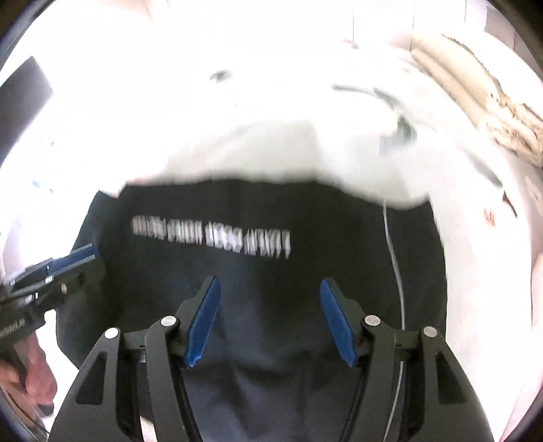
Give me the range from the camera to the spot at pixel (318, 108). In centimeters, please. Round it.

35 centimeters

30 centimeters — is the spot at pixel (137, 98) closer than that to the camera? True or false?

false

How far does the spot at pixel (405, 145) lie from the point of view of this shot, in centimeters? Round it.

29 centimeters

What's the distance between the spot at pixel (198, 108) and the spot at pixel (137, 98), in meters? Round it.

0.47 meters

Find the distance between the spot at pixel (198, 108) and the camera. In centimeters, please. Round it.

43 centimeters

